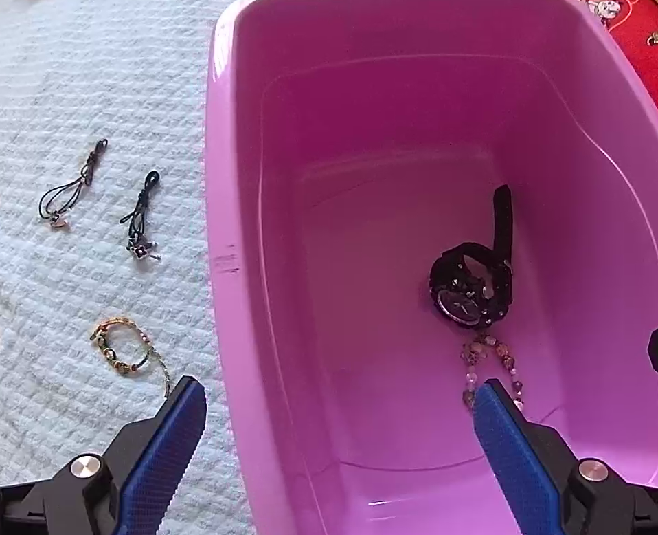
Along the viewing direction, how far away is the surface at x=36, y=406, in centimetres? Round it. 32
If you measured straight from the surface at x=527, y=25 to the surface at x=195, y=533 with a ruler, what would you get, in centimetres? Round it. 47
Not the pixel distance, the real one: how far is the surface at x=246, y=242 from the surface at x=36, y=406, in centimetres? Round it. 32
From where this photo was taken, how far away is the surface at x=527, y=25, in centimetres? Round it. 24
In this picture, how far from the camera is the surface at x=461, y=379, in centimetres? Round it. 32
